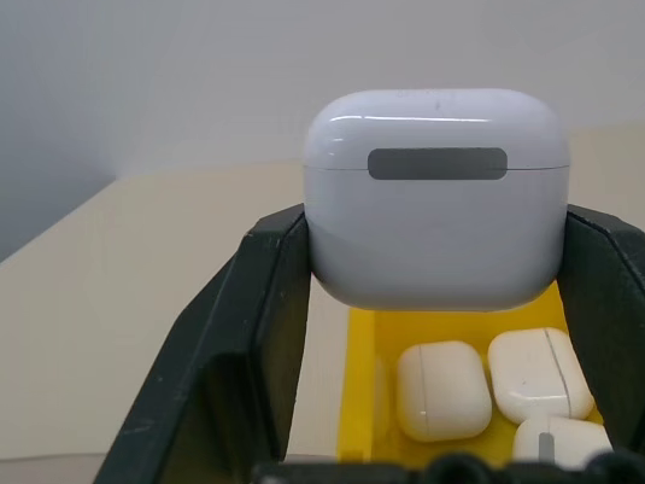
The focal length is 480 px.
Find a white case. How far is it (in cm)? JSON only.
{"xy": [438, 187], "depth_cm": 8.4}
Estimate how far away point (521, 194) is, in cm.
8.4
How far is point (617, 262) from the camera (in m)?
0.071
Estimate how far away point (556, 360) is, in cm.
20.7
